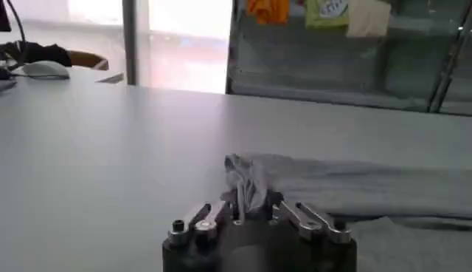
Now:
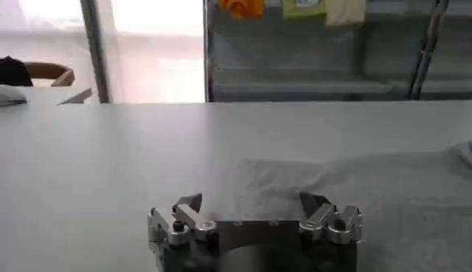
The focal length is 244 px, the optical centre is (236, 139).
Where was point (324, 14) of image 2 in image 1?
[346, 25]
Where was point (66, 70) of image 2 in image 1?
[102, 60]
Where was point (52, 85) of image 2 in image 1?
[90, 69]
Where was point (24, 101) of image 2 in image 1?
[67, 77]
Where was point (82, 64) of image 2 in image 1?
[116, 58]
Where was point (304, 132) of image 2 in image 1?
[305, 124]
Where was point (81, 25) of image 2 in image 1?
[119, 23]
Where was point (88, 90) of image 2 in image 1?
[121, 74]
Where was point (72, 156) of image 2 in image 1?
[105, 118]
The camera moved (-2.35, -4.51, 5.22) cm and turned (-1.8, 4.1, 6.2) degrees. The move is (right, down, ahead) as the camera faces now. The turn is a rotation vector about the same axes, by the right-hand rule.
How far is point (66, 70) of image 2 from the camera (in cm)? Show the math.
In image 1: (102, 60)
Lens distortion: small
Without the rotation = (102, 60) rotated by (1.8, -4.1, -6.2) degrees = (68, 64)
Shift in y = 64 - 70 = -6 px, too small to triangulate
Depth by eye: about 136.1 cm
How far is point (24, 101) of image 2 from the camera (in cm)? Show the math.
In image 1: (67, 77)
Lens distortion: small
Without the rotation = (67, 77) rotated by (1.8, -4.1, -6.2) degrees = (32, 86)
Shift in y = 86 - 101 = -15 px
Pixels from centre = 86 - 139 = -53 px
Depth = (focal length * move down - pixels from centre * move ahead) / shift = (244 * (-4.51) - (-53) * 5.22) / (-15) = (-1100.44 - (-276.66)) / (-15) = -823.78 / (-15) = 54.9 cm
